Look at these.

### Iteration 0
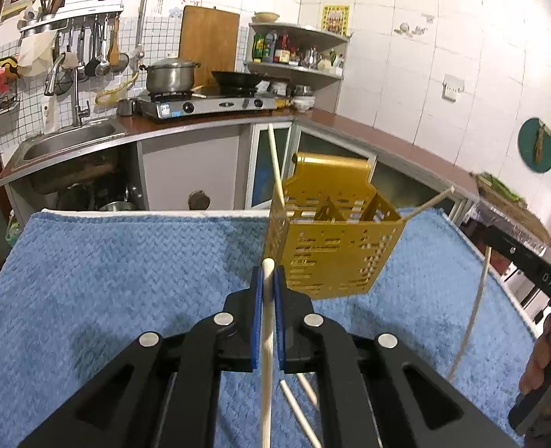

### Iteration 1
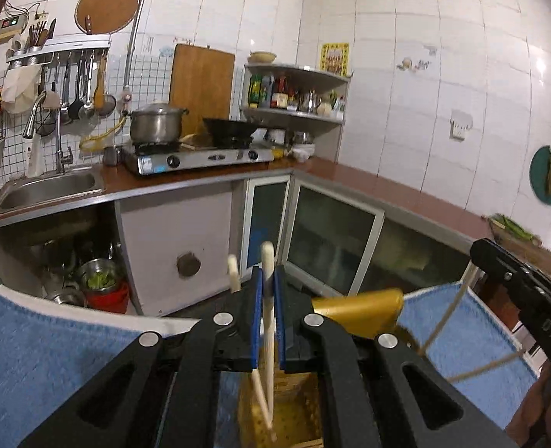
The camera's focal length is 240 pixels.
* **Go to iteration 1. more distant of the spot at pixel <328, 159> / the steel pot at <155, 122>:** the spot at pixel <328, 159>
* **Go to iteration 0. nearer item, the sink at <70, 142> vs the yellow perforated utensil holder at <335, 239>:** the yellow perforated utensil holder
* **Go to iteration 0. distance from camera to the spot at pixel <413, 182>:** 1.015 meters
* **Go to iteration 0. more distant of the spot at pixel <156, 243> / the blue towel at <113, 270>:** the spot at pixel <156, 243>
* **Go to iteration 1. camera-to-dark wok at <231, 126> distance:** 1.113 meters
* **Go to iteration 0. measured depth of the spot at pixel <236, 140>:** 1.212 meters
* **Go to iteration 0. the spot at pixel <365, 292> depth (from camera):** 0.327 meters
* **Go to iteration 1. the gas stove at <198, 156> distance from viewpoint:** 0.934 meters
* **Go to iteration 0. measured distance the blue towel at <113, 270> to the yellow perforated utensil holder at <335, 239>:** 0.297 meters
